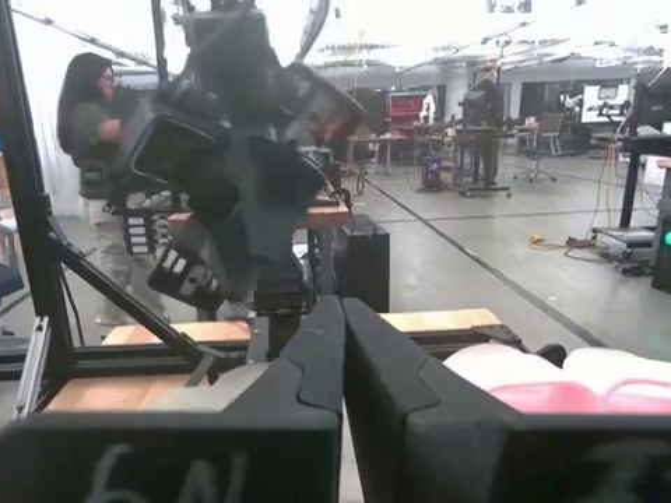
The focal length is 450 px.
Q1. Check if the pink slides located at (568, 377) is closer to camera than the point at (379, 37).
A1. yes

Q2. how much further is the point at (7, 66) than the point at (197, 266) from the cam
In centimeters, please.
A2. Estimated 25.9 cm.

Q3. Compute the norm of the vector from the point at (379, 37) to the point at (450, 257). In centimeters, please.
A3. They're about 270.4 cm apart.

